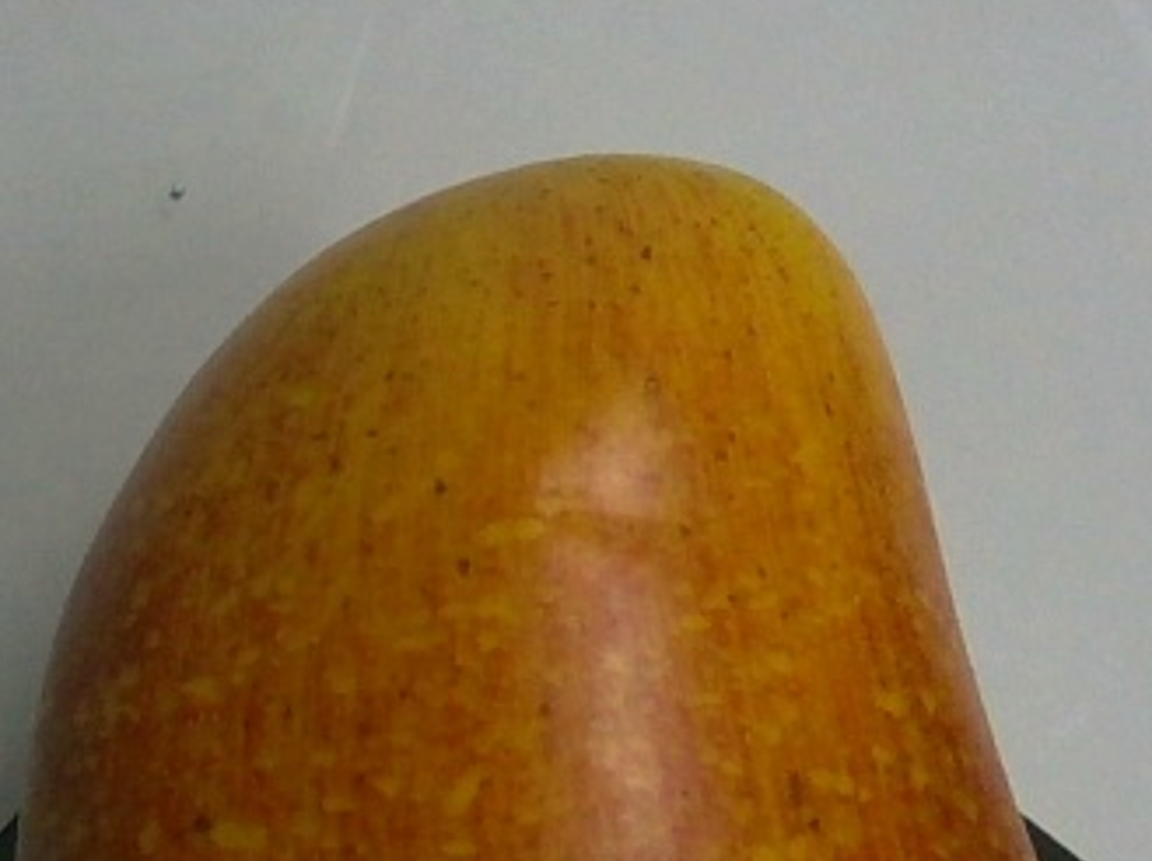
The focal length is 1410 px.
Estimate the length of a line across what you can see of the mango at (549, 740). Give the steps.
Actual size: about 4.8 cm
Opposite edges: (36, 740), (989, 740)
Apparent size = 989 - 36 = 953 px
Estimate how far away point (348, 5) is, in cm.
15.1
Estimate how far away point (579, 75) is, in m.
0.154
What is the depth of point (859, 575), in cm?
6.8
